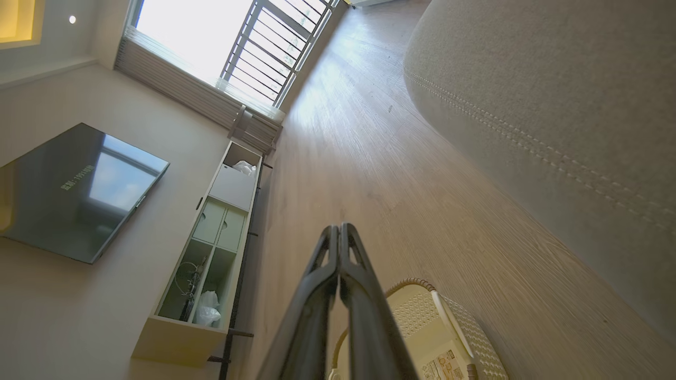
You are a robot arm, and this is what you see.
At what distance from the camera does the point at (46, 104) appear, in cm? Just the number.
200.7
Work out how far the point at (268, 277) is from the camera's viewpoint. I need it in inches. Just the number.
60.5
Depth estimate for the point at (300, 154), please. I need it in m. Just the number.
2.133
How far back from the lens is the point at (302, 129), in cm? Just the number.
238.1
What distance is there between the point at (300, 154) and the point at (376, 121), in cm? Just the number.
106.7
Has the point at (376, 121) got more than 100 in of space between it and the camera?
nope
